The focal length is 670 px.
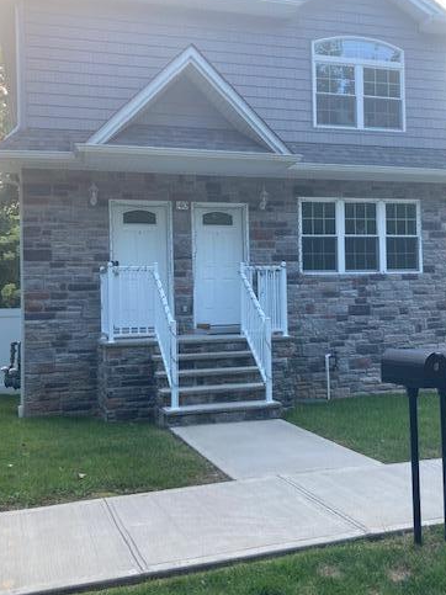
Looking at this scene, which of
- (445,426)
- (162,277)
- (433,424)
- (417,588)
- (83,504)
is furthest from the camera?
(162,277)

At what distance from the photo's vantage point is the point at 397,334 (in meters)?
11.8

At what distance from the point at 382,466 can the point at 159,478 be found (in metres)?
2.14

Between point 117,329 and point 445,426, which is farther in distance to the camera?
point 117,329

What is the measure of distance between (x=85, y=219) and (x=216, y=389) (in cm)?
342

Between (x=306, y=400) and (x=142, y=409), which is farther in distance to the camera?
(x=306, y=400)

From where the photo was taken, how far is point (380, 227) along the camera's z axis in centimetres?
1186

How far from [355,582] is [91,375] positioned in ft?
22.6

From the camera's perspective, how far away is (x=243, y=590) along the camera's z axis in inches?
147

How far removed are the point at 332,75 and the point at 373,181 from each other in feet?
6.81

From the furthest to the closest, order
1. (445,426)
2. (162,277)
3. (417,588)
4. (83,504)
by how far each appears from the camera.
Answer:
(162,277) > (83,504) > (445,426) > (417,588)

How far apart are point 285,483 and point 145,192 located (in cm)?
599

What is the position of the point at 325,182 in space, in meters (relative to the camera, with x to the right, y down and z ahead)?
(1.77, -1.97, 11.53)

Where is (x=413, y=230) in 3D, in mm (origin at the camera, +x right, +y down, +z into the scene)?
(3441, -1202, 12094)

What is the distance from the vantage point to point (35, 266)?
10048 mm

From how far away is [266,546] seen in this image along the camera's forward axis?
4.40m

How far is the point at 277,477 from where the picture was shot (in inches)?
240

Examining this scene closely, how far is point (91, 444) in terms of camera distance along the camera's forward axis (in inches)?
296

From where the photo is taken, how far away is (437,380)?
4.32 meters

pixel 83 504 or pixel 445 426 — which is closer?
pixel 445 426

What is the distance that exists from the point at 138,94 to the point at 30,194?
2.19 m

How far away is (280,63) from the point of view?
11.7 meters

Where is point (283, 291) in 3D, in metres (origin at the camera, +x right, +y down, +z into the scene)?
(0.91, -0.09, 10.03)
